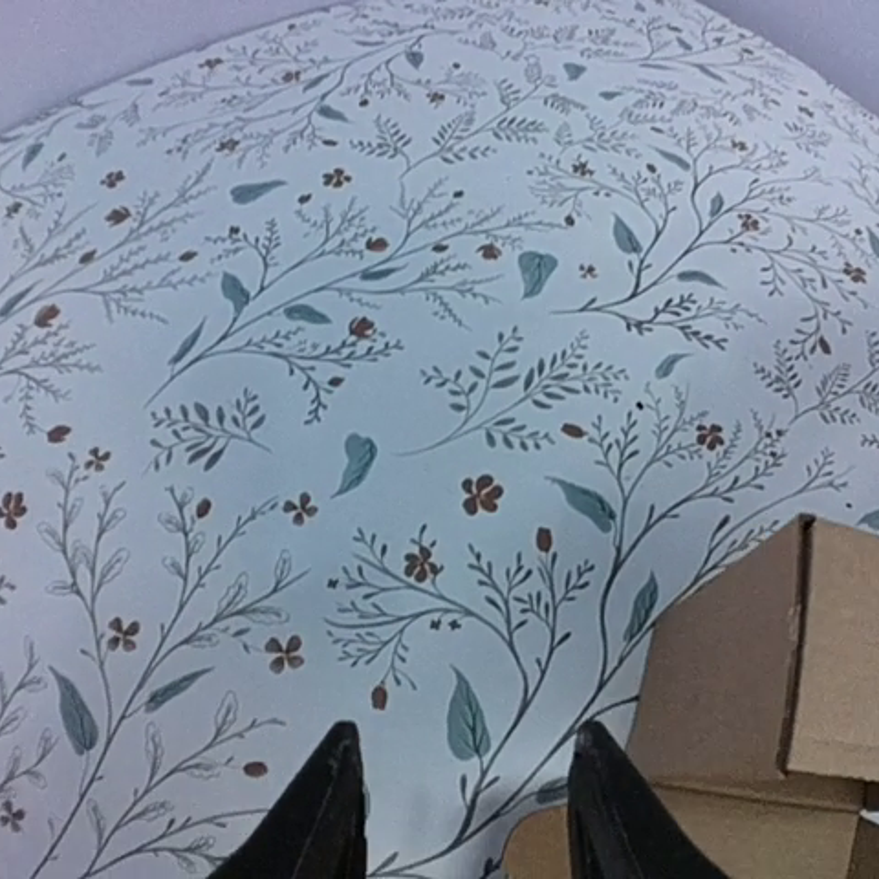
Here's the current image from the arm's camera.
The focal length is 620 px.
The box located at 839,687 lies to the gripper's right.
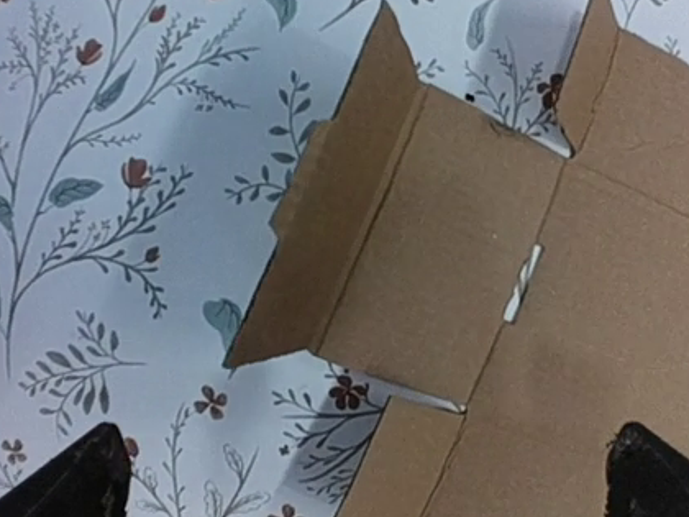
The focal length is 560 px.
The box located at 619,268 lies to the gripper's right.
